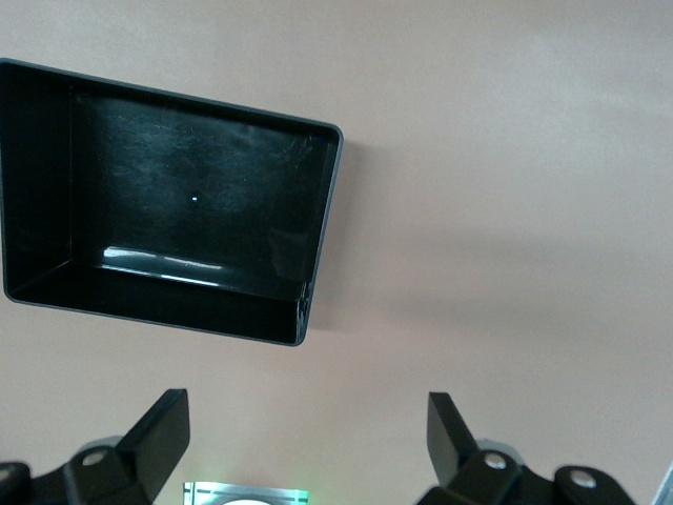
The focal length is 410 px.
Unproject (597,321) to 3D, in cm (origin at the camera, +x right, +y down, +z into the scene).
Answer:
(36.4, 9.5, 56.9)

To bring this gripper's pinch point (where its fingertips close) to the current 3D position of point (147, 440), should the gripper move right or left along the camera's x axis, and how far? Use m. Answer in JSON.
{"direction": "left", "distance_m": 0.045}

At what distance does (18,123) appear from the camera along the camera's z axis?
15.61 inches

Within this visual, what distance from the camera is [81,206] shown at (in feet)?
1.641

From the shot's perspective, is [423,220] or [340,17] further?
[423,220]

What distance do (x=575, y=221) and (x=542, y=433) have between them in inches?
13.24

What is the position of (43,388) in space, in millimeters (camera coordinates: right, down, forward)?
(-421, 192, 574)

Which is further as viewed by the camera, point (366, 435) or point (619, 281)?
point (366, 435)

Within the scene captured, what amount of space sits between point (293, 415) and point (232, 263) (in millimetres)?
247

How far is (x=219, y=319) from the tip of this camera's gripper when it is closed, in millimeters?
330

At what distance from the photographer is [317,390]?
1.932 feet

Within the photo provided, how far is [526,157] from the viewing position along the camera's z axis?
0.497 metres

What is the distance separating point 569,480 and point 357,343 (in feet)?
1.569

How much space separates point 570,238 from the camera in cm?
53.0

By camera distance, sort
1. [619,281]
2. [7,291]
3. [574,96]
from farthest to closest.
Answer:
[619,281] > [574,96] > [7,291]

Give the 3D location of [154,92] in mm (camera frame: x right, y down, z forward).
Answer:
(-173, -151, 377)

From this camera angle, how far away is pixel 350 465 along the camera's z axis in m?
0.632

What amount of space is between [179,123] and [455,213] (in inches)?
13.84

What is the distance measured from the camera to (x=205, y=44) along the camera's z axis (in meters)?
0.449

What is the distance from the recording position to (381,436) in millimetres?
616

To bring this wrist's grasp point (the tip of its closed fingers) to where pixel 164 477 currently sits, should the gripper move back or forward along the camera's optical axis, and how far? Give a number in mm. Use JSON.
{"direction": "back", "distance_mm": 33}

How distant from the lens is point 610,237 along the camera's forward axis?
532 mm

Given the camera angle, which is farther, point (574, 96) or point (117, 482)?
point (574, 96)

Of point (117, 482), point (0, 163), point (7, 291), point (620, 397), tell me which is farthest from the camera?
point (620, 397)

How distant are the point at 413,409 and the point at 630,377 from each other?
12.82 inches

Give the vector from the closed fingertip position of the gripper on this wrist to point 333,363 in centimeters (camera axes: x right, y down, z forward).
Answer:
(0.3, 9.5, 41.2)

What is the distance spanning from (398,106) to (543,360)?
0.412m
